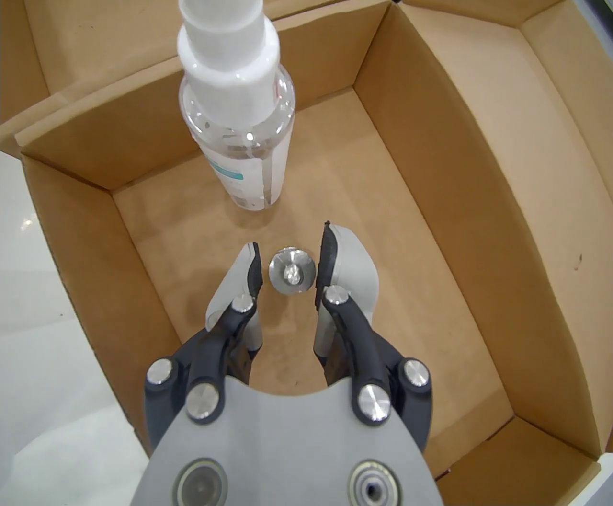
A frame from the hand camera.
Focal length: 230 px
How far is pixel <327, 303> from where the picture was taken? No need to be exact.

approximately 3 in

I need to know: is pixel <454, 417> nearer the camera than the spray bottle is? (Y/N)

N

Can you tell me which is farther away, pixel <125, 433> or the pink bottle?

I can't see the pink bottle here.

